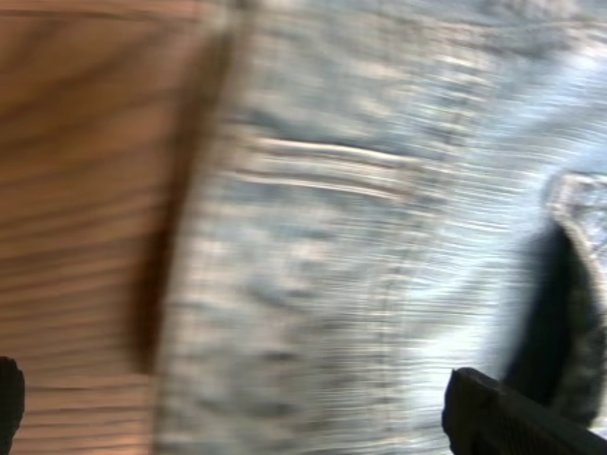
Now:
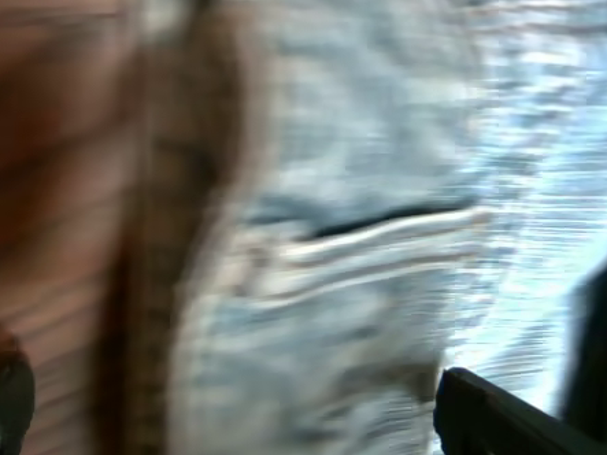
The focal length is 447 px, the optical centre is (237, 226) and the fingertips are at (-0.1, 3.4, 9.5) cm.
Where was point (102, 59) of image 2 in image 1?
[180, 46]
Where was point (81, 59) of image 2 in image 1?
[169, 44]
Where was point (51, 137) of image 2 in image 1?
[144, 90]
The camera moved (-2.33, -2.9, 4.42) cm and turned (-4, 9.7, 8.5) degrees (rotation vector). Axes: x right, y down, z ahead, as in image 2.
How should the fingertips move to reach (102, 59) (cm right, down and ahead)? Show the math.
Same point in image 1: (180, 46)
Lens distortion: small
Corrected for the turn = (180, 46) rotated by (4, -9.7, -8.5) degrees = (67, 17)
Disparity in y = 17 - 59 = -42 px
Pixels from centre = 17 - 226 = -209 px
Depth = (focal length * move down - pixels from centre * move ahead) / disparity = (447 * (-2.9) - (-209) * 4.42) / (-42) = (-1296.3 - (-923.78)) / (-42) = -372.52 / (-42) = 8.9 cm
Right of the camera = (x - centre x) * depth / focal length = (102 - 237) * 8.9 / 447 = -2.7 cm
Down from the camera = (y - centre y) * depth / focal length = (59 - 226) * 8.9 / 447 = -3.3 cm
From the fingertips = (right, down, depth) - fingertips = (-2.7, -3.3, 8.9) - (-0.1, 3.4, 9.5) = (-2.6, -6.7, -0.6) cm
Is that point where the fingertips would close? no
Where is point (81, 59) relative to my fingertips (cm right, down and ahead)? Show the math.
Same point in image 1: (169, 44)
Lens distortion: small
Corrected for the turn = (169, 44) rotated by (4, -9.7, -8.5) degrees = (54, 16)
Disparity in y = 16 - 59 = -43 px
Pixels from centre = 16 - 226 = -210 px
Depth = (focal length * move down - pixels from centre * move ahead) / disparity = (447 * (-2.9) - (-210) * 4.42) / (-43) = (-1296.3 - (-928.2)) / (-43) = -368.1 / (-43) = 8.6 cm
Right of the camera = (x - centre x) * depth / focal length = (81 - 237) * 8.6 / 447 = -3.0 cm
Down from the camera = (y - centre y) * depth / focal length = (59 - 226) * 8.6 / 447 = -3.2 cm
From the fingertips = (right, down, depth) - fingertips = (-3.0, -3.2, 8.6) - (-0.1, 3.4, 9.5) = (-2.9, -6.6, -0.9) cm
Is that point where the fingertips would close? no
